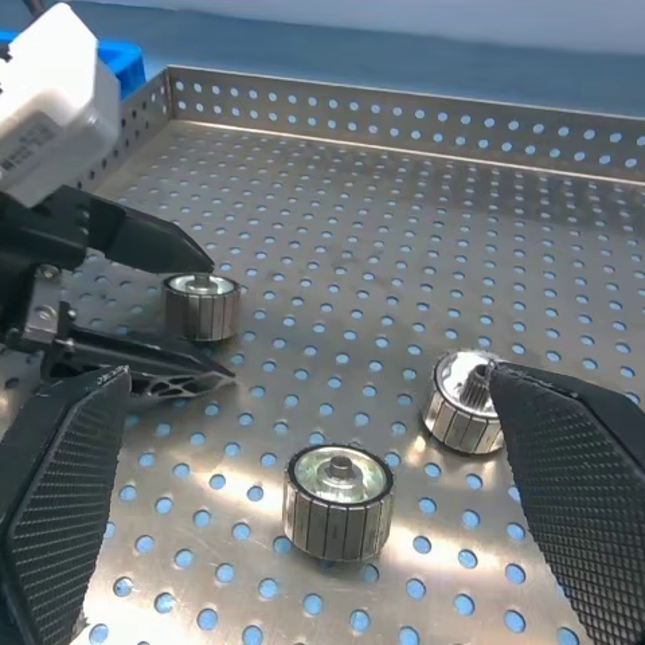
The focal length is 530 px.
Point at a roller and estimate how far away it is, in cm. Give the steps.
Pixel: (336, 501)
Edge pixels: (334, 562), (341, 445)
Size in the image = √((341 − 334)² + (562 − 445)²) = 117 px
True size ≈ 4.0 cm
Distance from the camera = focal length × true size ÷ size in the image = 530 × 4.0 ÷ 117 = 18.1 cm
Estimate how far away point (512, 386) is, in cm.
9.4
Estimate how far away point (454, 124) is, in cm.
38.8
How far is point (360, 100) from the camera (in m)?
0.39
